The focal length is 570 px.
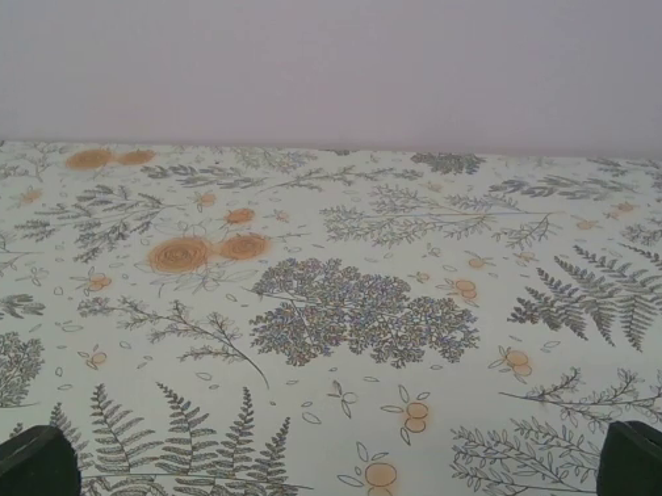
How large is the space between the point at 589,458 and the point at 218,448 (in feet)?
0.510

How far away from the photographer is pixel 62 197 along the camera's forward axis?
16.84 inches

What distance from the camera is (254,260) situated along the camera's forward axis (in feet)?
1.157

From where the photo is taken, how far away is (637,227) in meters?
0.371

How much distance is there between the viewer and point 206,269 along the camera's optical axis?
347mm

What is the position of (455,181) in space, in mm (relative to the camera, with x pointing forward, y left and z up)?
(428, -94, 50)

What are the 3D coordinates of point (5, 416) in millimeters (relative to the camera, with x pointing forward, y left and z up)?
(258, 150, -78)

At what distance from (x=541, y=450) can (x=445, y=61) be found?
303mm

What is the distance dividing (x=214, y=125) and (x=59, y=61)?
138 mm

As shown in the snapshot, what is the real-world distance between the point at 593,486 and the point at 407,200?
232 millimetres

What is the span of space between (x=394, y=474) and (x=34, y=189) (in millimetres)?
361

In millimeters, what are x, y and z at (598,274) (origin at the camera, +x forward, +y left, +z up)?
(330, -157, -16)

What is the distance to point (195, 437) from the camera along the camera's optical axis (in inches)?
9.67

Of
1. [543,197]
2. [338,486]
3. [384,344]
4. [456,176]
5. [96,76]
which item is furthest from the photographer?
[96,76]

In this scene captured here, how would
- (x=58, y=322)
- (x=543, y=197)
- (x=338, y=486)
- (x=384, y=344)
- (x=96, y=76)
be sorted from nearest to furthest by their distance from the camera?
1. (x=338, y=486)
2. (x=384, y=344)
3. (x=58, y=322)
4. (x=543, y=197)
5. (x=96, y=76)

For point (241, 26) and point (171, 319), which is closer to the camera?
point (171, 319)

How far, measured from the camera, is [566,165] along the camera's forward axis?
44.3 cm

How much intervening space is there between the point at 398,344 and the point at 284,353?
58mm

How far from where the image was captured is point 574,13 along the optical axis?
1.318ft

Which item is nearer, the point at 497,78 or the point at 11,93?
the point at 497,78

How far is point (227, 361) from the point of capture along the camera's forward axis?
28.2 cm

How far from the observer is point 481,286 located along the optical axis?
0.325m

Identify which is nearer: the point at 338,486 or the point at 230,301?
the point at 338,486
